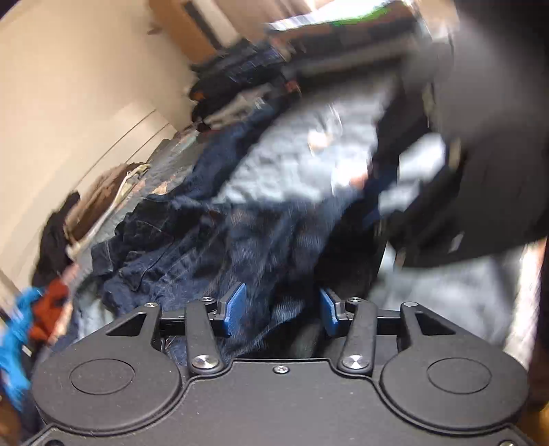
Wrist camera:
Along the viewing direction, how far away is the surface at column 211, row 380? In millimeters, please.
53
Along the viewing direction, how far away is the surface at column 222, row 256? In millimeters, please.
257
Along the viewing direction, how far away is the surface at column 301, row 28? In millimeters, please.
474
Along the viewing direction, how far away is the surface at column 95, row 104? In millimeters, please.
1356
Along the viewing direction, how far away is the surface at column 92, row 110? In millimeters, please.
1350
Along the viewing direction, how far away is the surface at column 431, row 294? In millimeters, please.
135
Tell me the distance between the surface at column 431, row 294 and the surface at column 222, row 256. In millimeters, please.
195
